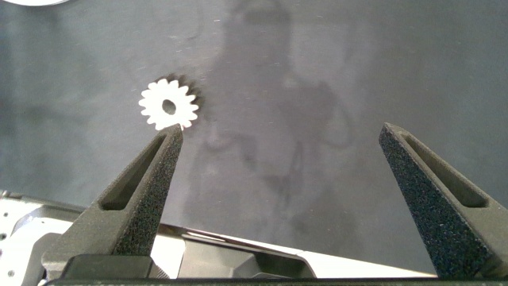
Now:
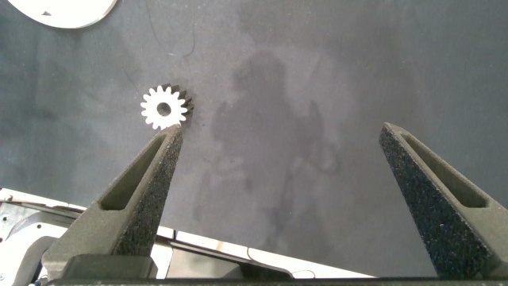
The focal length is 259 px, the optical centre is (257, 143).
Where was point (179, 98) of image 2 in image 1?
[188, 93]
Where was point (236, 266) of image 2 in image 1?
[251, 256]
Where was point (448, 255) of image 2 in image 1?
on the gripper
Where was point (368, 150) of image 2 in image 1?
hidden
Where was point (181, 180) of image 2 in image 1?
[191, 179]
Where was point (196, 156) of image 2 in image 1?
[207, 154]
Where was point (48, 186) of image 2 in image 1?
[45, 187]
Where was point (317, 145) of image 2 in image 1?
[344, 140]
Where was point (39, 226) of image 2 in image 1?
[43, 222]
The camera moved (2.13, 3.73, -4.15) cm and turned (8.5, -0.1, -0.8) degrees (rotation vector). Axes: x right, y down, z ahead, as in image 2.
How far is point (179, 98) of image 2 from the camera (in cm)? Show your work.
Same point in image 1: (188, 93)
Lens distortion: small
Without the rotation = (188, 93) rotated by (-8.5, 0.1, 0.8) degrees = (190, 131)
Disparity in y = 131 - 98 = 33 px
Pixels from centre = 131 - 143 = -12 px
Depth = (focal length × move down - pixels from centre × move ahead) / disparity = (259 × 3.73 - (-12) × (-4.15)) / 33 = (966.07 - 49.8) / 33 = 916.27 / 33 = 27.8 cm
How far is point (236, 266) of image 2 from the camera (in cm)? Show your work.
Same point in image 1: (251, 256)
Lens distortion: small
Without the rotation = (251, 256) rotated by (-8.5, 0.1, 0.8) degrees = (249, 305)
Disparity in y = 305 - 266 = 39 px
Pixels from centre = 305 - 143 = 162 px
Depth = (focal length × move down - pixels from centre × move ahead) / disparity = (259 × 3.73 - 162 × (-4.15)) / 39 = (966.07 - (-672.3)) / 39 = 1638.37 / 39 = 42.0 cm
